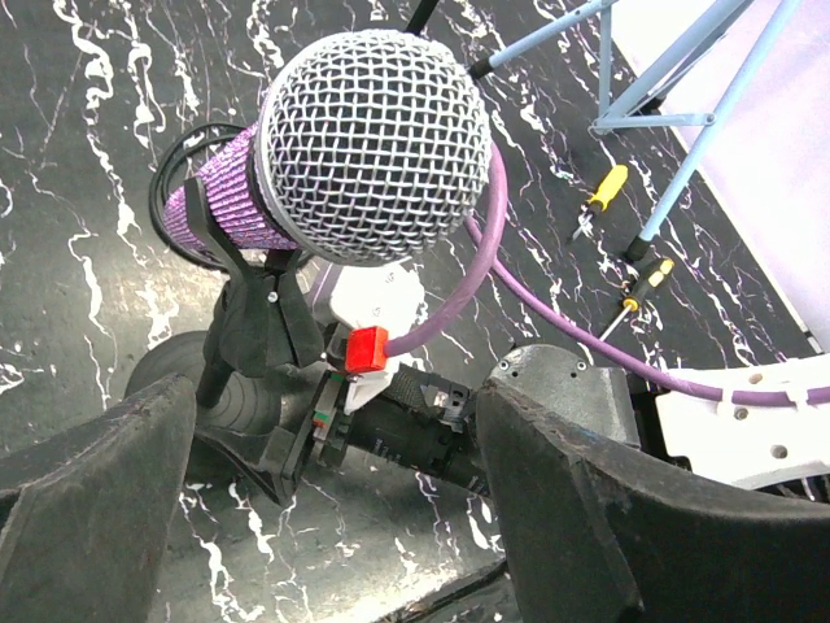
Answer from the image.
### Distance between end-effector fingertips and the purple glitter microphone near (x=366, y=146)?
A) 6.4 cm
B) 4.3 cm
A) 6.4 cm

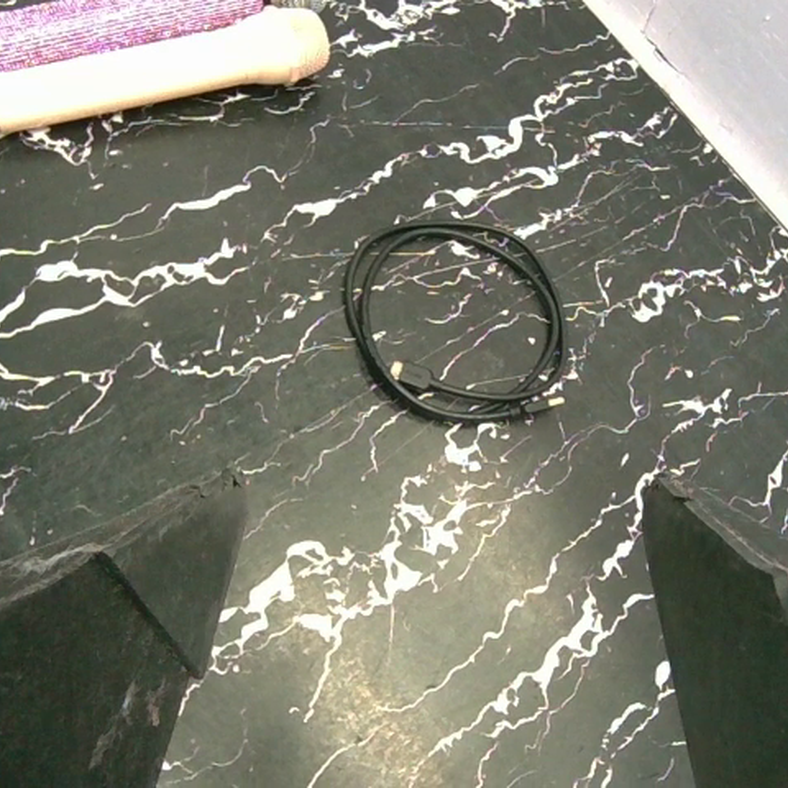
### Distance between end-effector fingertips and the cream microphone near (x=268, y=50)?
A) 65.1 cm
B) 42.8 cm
B) 42.8 cm

